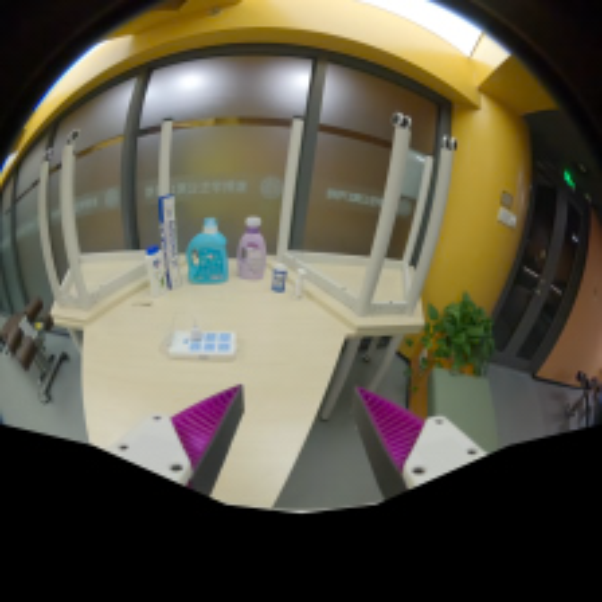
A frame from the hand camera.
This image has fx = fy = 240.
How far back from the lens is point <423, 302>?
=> 159.6 cm
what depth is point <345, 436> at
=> 120.8 cm
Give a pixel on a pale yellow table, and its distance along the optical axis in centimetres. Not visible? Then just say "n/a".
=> <256, 404>, 52.7 cm
